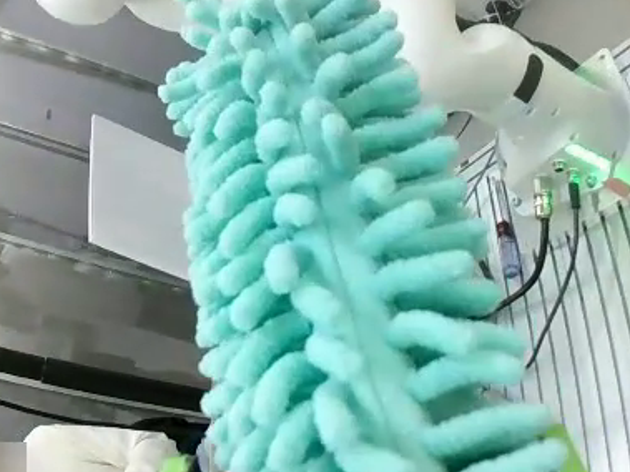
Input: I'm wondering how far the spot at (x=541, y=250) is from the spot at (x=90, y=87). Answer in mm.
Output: about 3125mm
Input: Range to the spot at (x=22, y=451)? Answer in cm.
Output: about 116cm
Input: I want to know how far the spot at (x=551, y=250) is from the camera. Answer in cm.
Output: about 79cm
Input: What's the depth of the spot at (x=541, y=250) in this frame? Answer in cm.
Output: about 74cm
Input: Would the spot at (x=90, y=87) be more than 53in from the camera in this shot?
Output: yes
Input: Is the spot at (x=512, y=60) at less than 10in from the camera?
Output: no
